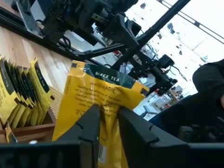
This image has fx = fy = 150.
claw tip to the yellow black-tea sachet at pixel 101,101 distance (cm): 1.3
